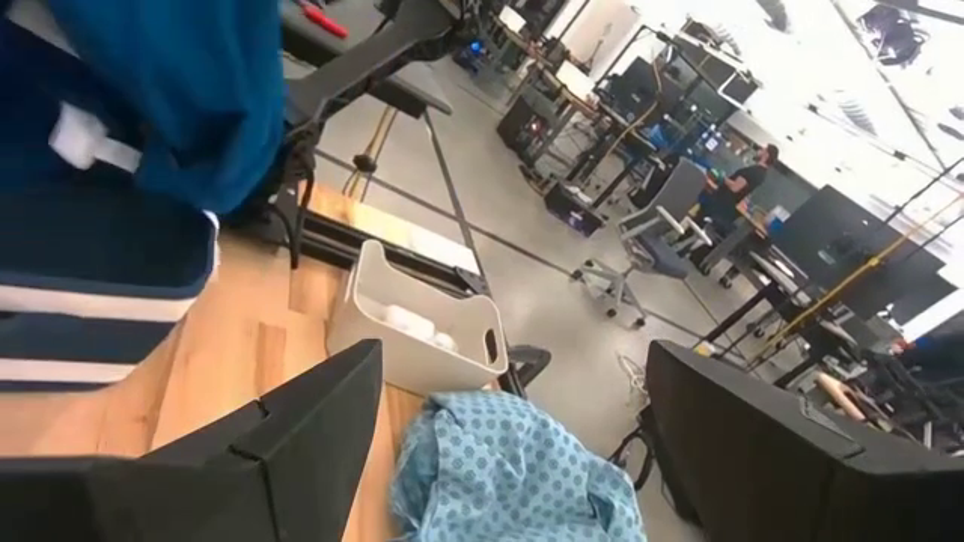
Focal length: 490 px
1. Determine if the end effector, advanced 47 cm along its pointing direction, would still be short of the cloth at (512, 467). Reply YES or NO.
NO
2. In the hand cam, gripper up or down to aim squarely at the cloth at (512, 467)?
Nudge it down.
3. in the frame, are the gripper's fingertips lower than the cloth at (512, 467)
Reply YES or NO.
NO.
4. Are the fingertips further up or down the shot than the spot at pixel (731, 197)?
In the shot, the fingertips appear further down.
